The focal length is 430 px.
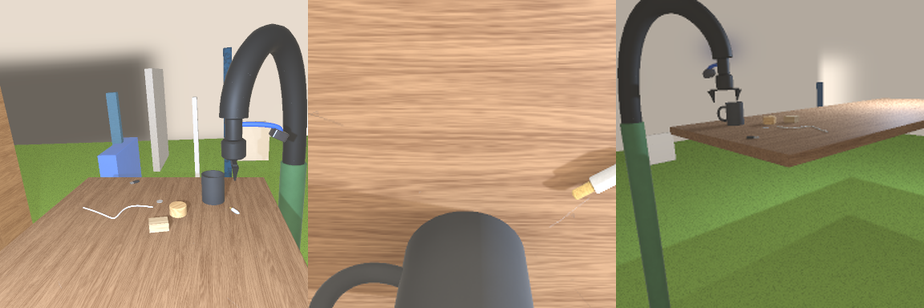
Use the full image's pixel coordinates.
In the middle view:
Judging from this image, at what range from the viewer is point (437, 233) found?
216mm

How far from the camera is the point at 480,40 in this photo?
18.4cm

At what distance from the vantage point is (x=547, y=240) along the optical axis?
236mm

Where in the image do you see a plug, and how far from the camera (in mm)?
[609, 177], 207 mm

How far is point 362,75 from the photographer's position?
0.19 m

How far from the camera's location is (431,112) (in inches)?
7.91
